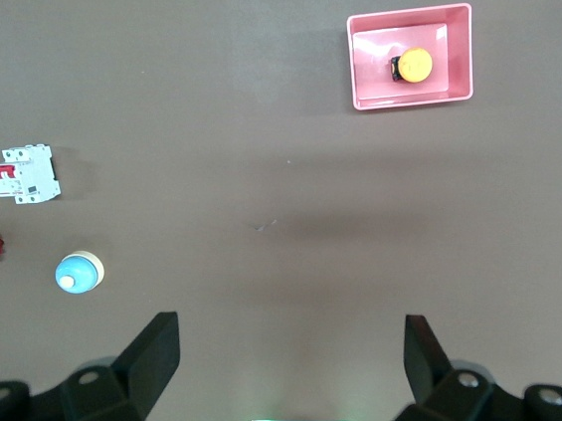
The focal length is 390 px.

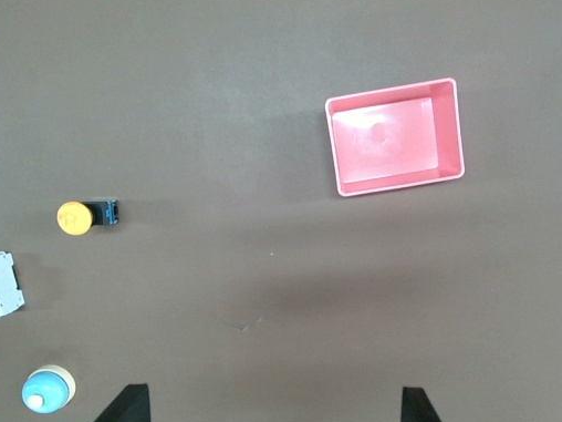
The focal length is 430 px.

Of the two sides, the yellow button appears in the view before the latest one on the right.
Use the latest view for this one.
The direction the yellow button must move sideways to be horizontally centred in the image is right.
